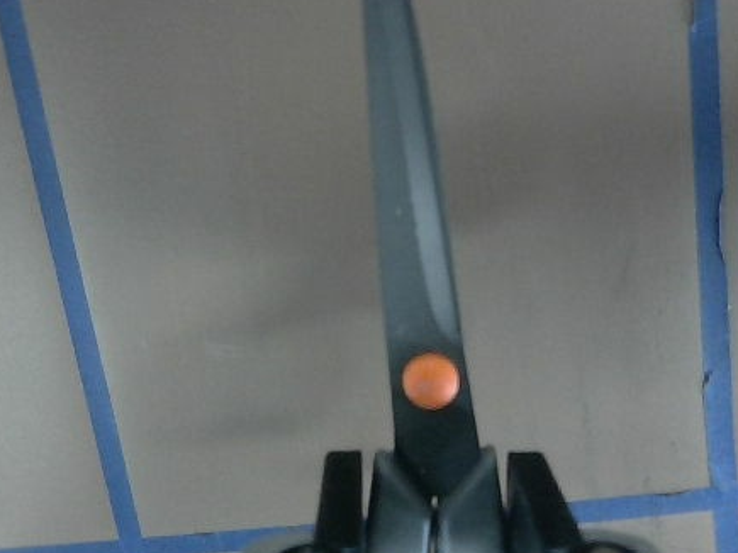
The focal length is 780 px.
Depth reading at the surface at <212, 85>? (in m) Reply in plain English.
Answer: Somewhere near 0.288 m.
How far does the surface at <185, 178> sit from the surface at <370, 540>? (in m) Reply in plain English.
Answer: Roughly 0.188 m.
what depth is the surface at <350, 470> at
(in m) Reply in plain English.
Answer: Estimated at 0.150 m.
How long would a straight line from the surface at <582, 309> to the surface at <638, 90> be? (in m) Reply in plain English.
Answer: Approximately 0.082 m.
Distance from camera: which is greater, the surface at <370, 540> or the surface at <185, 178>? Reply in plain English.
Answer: The surface at <185, 178> sits farther back.
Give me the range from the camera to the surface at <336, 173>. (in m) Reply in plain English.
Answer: 0.292 m, roughly.
